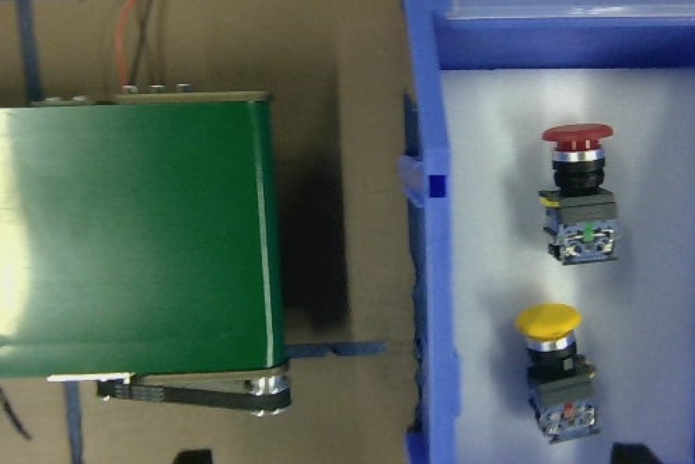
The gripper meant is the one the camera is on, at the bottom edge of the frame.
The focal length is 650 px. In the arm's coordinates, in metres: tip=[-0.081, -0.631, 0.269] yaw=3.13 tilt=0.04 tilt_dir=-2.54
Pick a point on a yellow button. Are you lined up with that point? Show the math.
Yellow button: at (545, 323)
Going straight down, the gripper lands at: (367, 275)
Error right in the image: about 0.102 m
Error up in the image: about -0.022 m
Image right, in the arm's axes = (cos(yaw), sin(yaw)) = (cos(3.13), sin(3.13)) = (-1.000, 0.012)
Image up, in the arm's axes = (-sin(yaw), cos(yaw)) = (-0.012, -1.000)
Move = error right * image right + error up * image up = 0.102 * (-1.000, 0.012) + (-0.022) * (-0.012, -1.000) = (-0.102, 0.023) m
Target = tip + move = (-0.081, -0.631) + (-0.102, 0.023) = (-0.183, -0.608) m
Distance to move = sqrt((-0.102)^2 + 0.023^2) = 0.105 m
Lined up (within 0.02 m)? 0.105 >= 0.02, so no
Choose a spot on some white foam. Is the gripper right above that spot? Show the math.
White foam: at (635, 302)
Going straight down, the gripper lands at: (367, 275)
Error right in the image: about 0.167 m
Error up in the image: about -0.017 m
Image right, in the arm's axes = (cos(yaw), sin(yaw)) = (cos(3.13), sin(3.13)) = (-1.000, 0.012)
Image up, in the arm's axes = (-sin(yaw), cos(yaw)) = (-0.012, -1.000)
Move = error right * image right + error up * image up = 0.167 * (-1.000, 0.012) + (-0.017) * (-0.012, -1.000) = (-0.167, 0.019) m
Target = tip + move = (-0.081, -0.631) + (-0.167, 0.019) = (-0.248, -0.612) m
Distance to move = sqrt((-0.167)^2 + 0.019^2) = 0.168 m
Lined up (within 0.02 m)? 0.168 >= 0.02, so no
